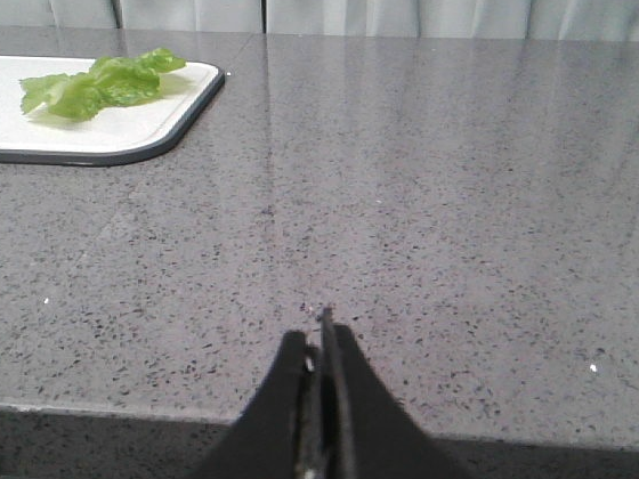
Depth reading at the spot at pixel (252, 45)? Tell me briefly.
Answer:
The camera sees the spot at pixel (252, 45) at a depth of 67.2 cm.
Assess if the spot at pixel (191, 116) is at a larger distance from the camera than the spot at pixel (131, 216). Write 1 for yes and 0 for no.
Answer:
1
Checking: how far is the spot at pixel (102, 115) from my camera right now? Tell me briefly.
Answer:
Along the camera's viewing axis, the spot at pixel (102, 115) is 42.8 cm out.
is the spot at pixel (635, 167) more distant from the lens than the spot at pixel (97, 435)
Write 1 for yes and 0 for no.
Answer:
1
